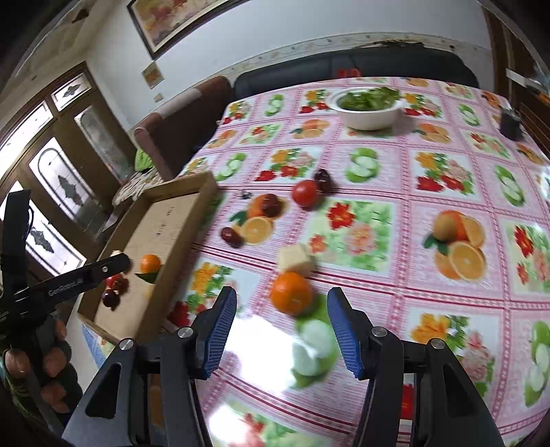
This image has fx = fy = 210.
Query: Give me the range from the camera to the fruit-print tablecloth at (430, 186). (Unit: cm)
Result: 21.4cm
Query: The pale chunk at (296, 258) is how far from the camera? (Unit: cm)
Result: 18.7cm
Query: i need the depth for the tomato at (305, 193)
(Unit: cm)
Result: 24.3cm
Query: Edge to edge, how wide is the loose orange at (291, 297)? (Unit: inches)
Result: 1.5in
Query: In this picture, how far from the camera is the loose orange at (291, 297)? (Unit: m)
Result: 0.161m
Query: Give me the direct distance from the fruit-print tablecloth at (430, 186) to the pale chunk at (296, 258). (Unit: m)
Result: 0.196m
